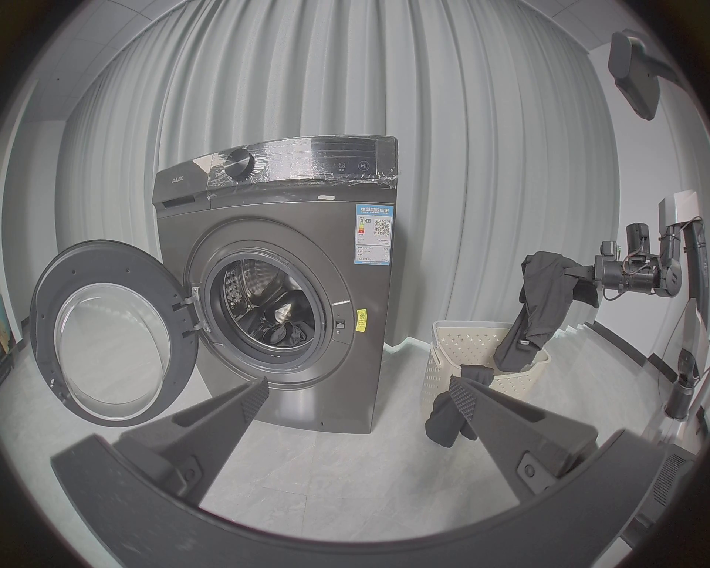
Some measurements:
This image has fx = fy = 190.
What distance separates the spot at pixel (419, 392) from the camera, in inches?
It's 29.5 in away.

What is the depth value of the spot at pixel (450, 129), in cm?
I'd estimate 70.5 cm.

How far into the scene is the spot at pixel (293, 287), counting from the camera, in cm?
It's 71.7 cm away.

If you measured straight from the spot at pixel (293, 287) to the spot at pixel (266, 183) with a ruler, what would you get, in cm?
45.5 cm

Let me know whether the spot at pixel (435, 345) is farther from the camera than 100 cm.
no

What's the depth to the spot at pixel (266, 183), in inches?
12.3 in or so.

